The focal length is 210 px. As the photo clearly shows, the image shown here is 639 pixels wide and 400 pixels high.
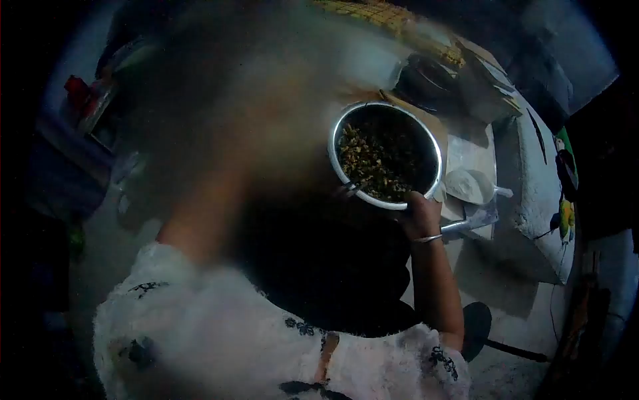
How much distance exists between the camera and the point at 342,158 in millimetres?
400

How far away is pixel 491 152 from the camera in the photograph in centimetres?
61.0

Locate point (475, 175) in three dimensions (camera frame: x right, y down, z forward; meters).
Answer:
(0.437, -0.097, 0.527)

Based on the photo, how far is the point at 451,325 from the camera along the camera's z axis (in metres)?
0.28

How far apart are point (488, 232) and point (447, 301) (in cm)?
37.8

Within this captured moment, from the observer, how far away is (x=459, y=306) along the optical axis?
0.29 metres

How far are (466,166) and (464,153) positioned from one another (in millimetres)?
52

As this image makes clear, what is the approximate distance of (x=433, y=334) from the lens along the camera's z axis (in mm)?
209

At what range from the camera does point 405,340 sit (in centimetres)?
20.6

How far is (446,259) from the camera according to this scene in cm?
31.8

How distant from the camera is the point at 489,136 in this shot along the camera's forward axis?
2.067ft

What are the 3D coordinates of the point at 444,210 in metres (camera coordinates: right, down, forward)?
(0.294, 0.011, 0.501)

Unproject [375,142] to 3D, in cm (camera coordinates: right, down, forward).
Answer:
(9.5, -15.5, 47.1)

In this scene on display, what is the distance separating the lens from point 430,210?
471 mm
